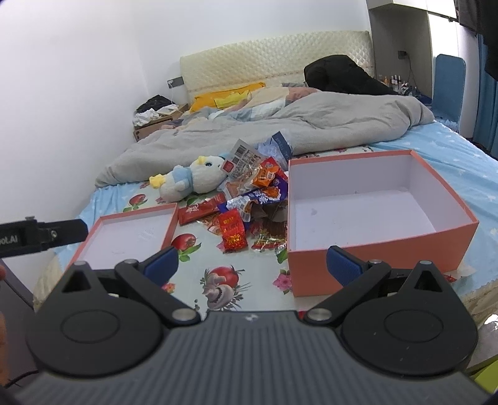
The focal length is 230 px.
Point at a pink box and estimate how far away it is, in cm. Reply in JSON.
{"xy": [137, 234], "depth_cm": 60.4}
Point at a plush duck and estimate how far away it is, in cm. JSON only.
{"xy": [203, 176], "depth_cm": 67.5}
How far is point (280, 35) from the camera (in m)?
1.71
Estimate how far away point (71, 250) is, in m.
0.57
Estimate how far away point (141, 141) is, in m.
1.16
